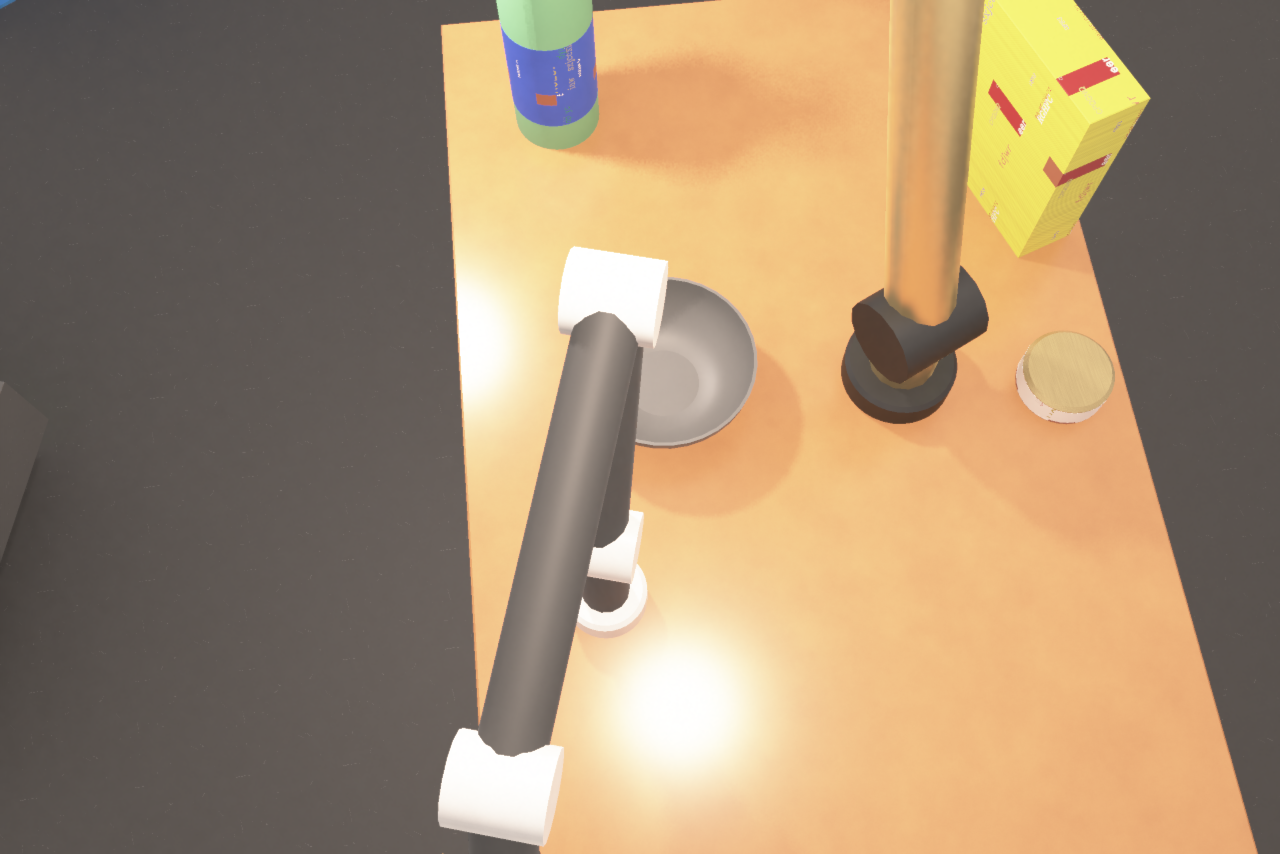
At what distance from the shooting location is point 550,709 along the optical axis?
70.2 cm

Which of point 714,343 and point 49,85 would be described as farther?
point 49,85

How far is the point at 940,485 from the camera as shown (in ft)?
3.728

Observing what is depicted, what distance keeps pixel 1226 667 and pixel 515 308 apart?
1.435 m

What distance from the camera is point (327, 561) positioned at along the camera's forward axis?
209.0cm

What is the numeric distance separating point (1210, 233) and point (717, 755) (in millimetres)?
1750

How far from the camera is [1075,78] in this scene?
41.03 inches

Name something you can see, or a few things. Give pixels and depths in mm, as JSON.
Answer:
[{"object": "can", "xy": [1065, 377], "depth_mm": 1139}]

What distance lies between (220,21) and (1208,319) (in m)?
2.030

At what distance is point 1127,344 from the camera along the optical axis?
87.90 inches

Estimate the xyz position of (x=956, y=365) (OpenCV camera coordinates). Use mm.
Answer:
(295, -57, 1148)

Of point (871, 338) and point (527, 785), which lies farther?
point (871, 338)

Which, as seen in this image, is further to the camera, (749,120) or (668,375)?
(749,120)

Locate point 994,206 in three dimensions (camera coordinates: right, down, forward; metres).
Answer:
(0.354, -0.220, 1.227)

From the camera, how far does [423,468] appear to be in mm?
2153

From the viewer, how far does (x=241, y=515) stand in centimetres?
212.3

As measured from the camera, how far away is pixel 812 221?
1.246 m

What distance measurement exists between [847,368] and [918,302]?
0.494ft
